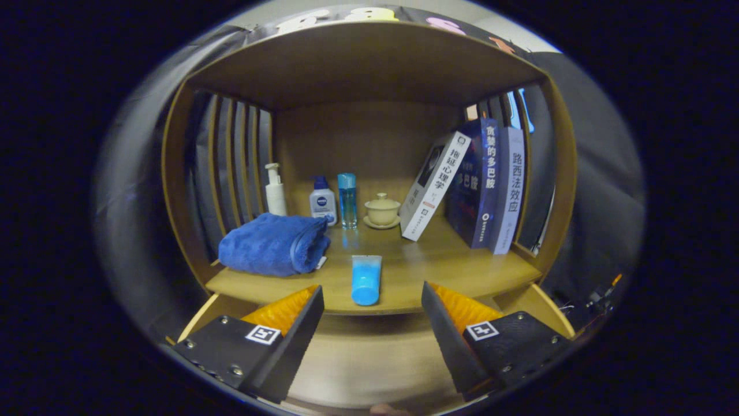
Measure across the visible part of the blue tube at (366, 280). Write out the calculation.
Actual size ~ 3.2 cm
Opposite edges: (351, 280), (380, 280)
Size in pixels = 380 - 351 = 29 px
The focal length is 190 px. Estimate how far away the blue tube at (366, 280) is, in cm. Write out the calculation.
Distance from the camera = focal length * actual size / size in pixels = 190 * 3.2 / 29 = 21.0 cm
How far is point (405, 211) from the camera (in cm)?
42.3
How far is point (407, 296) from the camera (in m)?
0.21
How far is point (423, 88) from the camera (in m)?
0.31
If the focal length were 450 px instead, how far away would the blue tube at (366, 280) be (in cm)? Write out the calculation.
Distance from the camera = focal length * actual size / size in pixels = 450 * 3.2 / 29 = 49.7 cm
